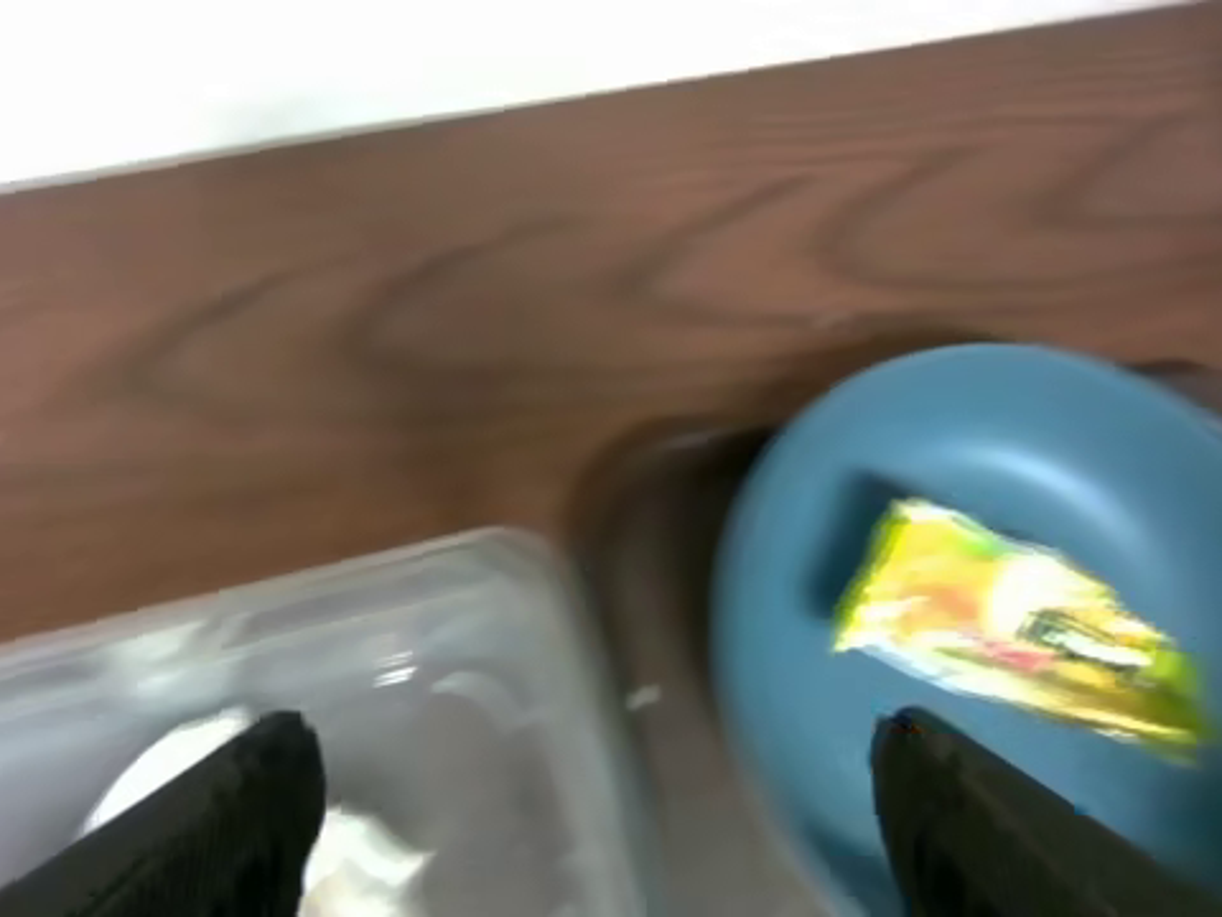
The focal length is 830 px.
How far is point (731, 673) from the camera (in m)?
0.271
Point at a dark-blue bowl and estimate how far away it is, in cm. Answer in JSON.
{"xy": [1047, 510], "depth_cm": 30.6}
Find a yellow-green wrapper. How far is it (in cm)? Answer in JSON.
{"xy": [1017, 615], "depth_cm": 27.9}
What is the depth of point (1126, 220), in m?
0.369
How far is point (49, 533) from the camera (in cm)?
29.3
